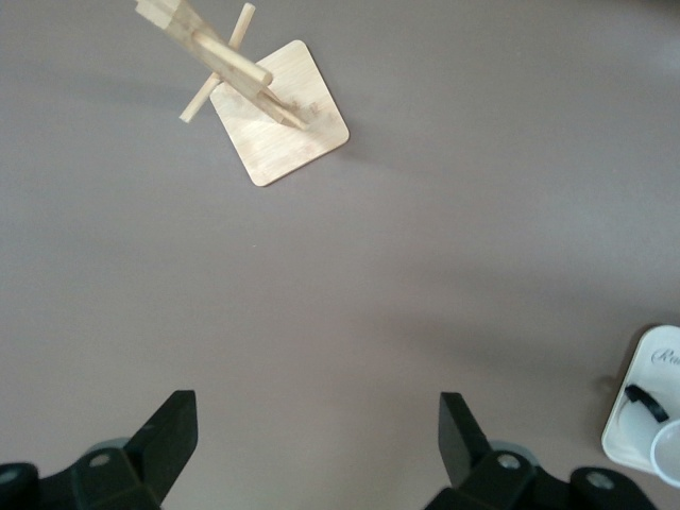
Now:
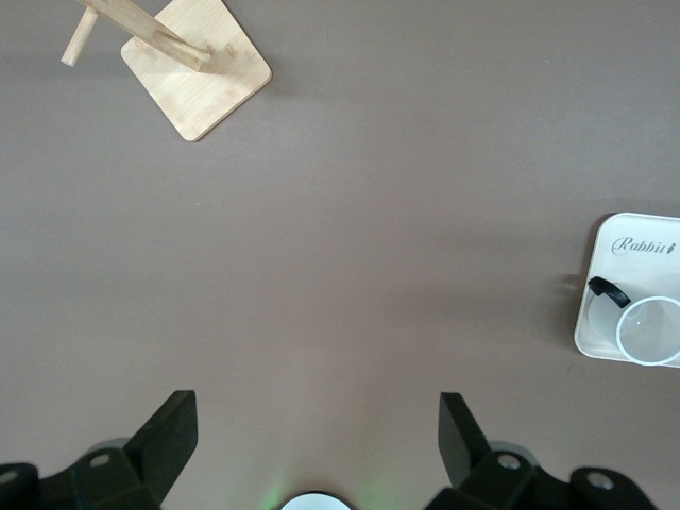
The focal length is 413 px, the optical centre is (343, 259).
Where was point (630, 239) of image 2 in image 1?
[671, 351]
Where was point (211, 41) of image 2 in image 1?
[298, 98]
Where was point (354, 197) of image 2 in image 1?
[407, 265]
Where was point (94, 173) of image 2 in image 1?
[158, 199]
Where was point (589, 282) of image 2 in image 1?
[625, 387]
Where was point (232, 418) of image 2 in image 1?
[246, 459]
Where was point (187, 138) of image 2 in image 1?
[256, 183]
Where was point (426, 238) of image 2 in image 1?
[471, 317]
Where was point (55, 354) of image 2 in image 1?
[83, 366]
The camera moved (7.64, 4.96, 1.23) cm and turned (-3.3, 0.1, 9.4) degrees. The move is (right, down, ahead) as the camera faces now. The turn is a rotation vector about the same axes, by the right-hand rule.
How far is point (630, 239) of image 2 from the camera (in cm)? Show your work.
Match in image 1: (671, 351)
Lens distortion: small
Corrected for the turn = (671, 351) rotated by (3.3, -0.1, -9.4) degrees = (676, 272)
Parallax in x = 676 - 630 = 46 px
Pixels from centre = 676 - 343 = 333 px
Depth = (focal length * move right - pixels from centre * move ahead) / parallax = (413 * 7.64 - 333 * 1.23) / 46 = (3155.32 - 409.59) / 46 = 2745.73 / 46 = 59.7 cm
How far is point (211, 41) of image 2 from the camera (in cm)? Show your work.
Match in image 1: (298, 98)
Lens distortion: small
Corrected for the turn = (298, 98) rotated by (3.3, -0.1, -9.4) degrees = (268, 80)
Parallax in x = 268 - 211 = 57 px
Pixels from centre = 268 - 343 = -75 px
Depth = (focal length * move right - pixels from centre * move ahead) / parallax = (413 * 7.64 - (-75) * 1.23) / 57 = (3155.32 - (-92.25)) / 57 = 3247.57 / 57 = 57.0 cm
